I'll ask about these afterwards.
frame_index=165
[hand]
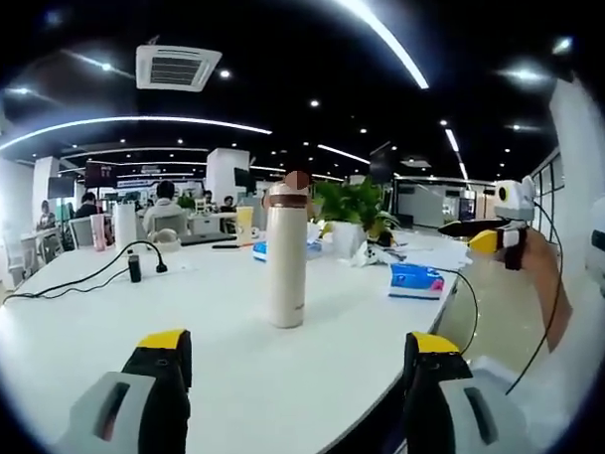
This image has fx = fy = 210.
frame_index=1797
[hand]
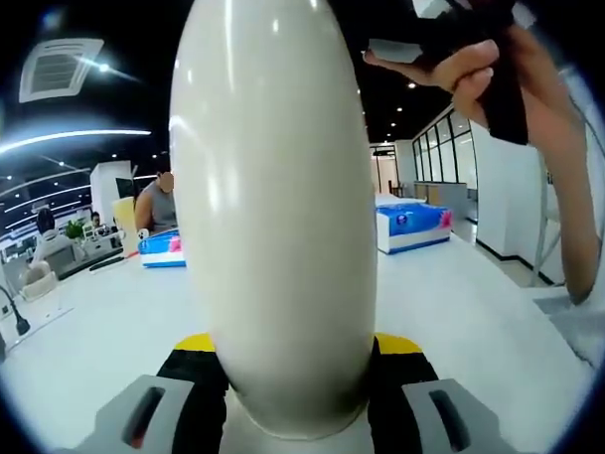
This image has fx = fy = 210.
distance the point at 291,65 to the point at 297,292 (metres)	0.06
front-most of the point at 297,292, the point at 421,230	point at 297,292
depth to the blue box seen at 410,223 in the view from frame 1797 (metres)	0.28
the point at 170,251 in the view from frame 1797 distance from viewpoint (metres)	0.34
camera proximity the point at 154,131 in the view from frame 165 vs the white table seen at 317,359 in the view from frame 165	white table seen at 317,359 in the view from frame 165
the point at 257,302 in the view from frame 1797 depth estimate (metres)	0.05
